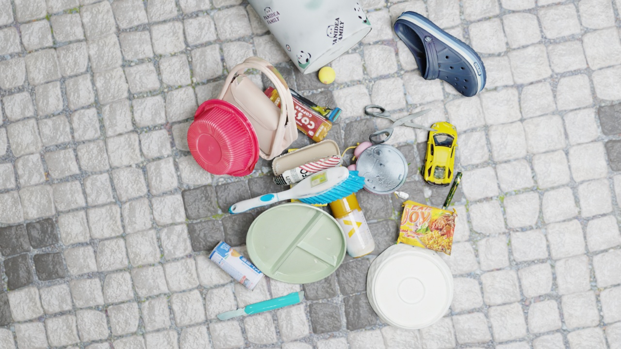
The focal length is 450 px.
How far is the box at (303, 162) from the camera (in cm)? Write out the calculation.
Opposite edges: (274, 174), (339, 148)
True size across the line of sight ≈ 15.9 cm
Size in pixels = √((339 − 274)² + (174 − 148)²) = 70 px
Depth = focal length × true size ÷ size in pixels = 450 × 15.9 ÷ 70 = 102.2 cm
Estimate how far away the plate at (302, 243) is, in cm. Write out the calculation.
Opposite edges: (245, 243), (345, 243)
True size across the line of sight ≈ 22.9 cm
Size in pixels = 345 − 245 = 100 px
Depth = focal length × true size ÷ size in pixels = 450 × 22.9 ÷ 100 = 103.0 cm
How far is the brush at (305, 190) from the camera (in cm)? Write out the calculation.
Opposite edges: (233, 214), (356, 170)
True size across the line of sight ≈ 29.4 cm
Size in pixels = √((356 − 233)² + (214 − 170)²) = 131 px
Depth = focal length × true size ÷ size in pixels = 450 × 29.4 ÷ 131 = 101.0 cm
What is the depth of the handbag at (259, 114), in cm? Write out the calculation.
Opposite edges: (234, 66), (291, 144)
True size across the line of sight ≈ 20.9 cm
Size in pixels = √((291 − 234)² + (144 − 66)²) = 97 px
Depth = focal length × true size ÷ size in pixels = 450 × 20.9 ÷ 97 = 97.0 cm
